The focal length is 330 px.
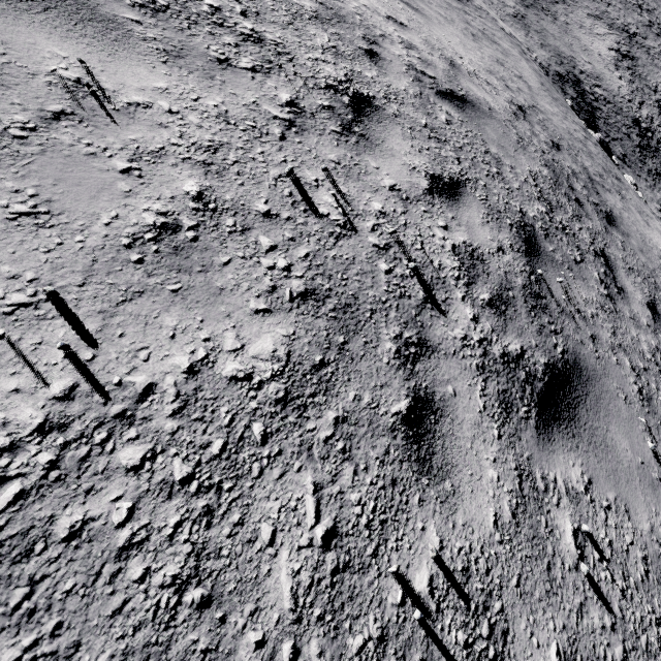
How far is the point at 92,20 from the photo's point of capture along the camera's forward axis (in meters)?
1.83

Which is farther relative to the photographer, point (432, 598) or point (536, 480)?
point (536, 480)

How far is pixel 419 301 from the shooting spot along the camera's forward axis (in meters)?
2.04

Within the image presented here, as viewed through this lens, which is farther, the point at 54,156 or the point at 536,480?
the point at 536,480

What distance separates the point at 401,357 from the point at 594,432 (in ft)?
5.61

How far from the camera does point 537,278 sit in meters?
3.08

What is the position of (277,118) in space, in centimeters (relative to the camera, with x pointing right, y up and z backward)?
(-36, 142, -221)

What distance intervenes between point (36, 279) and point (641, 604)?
10.5ft

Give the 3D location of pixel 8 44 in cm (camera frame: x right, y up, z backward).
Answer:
(-145, 128, -149)

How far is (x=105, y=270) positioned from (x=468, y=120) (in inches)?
177

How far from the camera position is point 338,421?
1.39 metres

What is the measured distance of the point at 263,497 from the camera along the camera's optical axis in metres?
1.13

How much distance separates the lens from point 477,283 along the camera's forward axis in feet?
8.18

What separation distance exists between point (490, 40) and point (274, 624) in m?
14.4

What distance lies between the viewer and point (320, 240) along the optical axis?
1.86 meters

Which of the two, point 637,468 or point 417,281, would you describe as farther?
point 637,468

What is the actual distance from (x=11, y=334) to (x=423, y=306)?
73.5 inches

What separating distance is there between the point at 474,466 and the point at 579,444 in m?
1.07

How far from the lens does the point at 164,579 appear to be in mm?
913

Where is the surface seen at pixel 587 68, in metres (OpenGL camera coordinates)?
(29.90, 30.50, -38.50)

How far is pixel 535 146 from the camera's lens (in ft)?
18.7

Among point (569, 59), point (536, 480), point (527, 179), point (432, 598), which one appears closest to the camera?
point (432, 598)

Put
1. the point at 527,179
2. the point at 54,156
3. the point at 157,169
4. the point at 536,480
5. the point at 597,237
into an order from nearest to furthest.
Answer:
the point at 54,156 → the point at 157,169 → the point at 536,480 → the point at 527,179 → the point at 597,237
